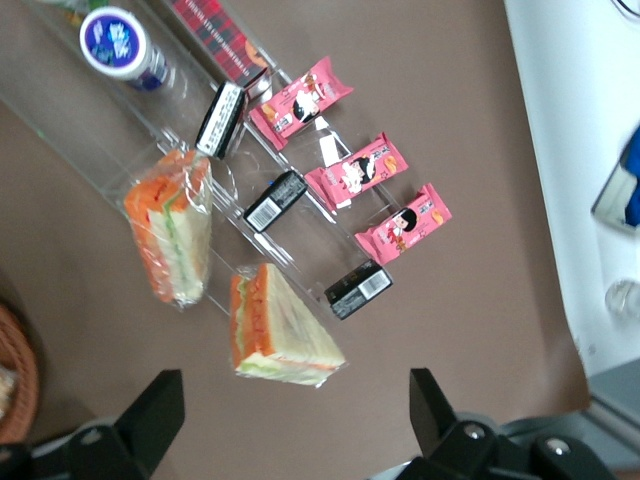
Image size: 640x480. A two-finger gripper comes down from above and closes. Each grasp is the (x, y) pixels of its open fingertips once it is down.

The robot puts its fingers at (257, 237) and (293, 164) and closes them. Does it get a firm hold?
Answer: Yes

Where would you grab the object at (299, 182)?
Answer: [[259, 165], [290, 233]]

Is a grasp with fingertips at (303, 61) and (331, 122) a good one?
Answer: Yes

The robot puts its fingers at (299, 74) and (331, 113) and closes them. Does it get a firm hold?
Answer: Yes

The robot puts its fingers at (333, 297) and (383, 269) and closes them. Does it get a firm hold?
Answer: No

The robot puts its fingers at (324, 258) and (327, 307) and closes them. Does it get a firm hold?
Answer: No

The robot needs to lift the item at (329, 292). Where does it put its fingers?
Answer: [[337, 261], [373, 309]]

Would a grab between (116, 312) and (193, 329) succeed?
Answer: No

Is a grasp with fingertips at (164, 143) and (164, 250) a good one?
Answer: No

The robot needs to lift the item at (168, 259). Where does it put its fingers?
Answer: [[108, 188], [218, 207]]

